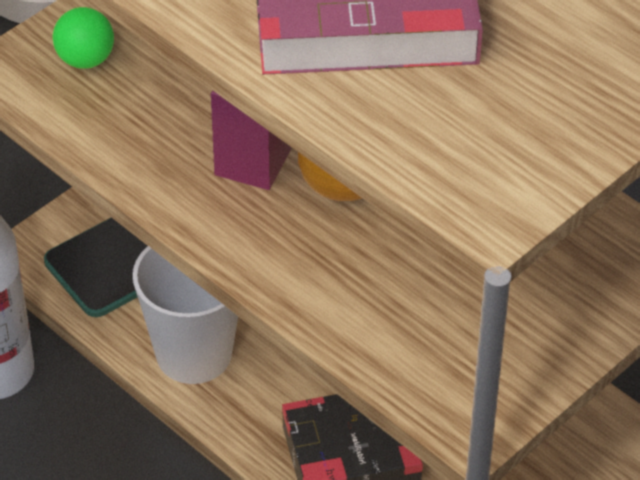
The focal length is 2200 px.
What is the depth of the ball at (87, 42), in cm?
151.5
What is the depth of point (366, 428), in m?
1.550
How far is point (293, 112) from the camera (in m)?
1.250
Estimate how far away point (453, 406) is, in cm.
135.6
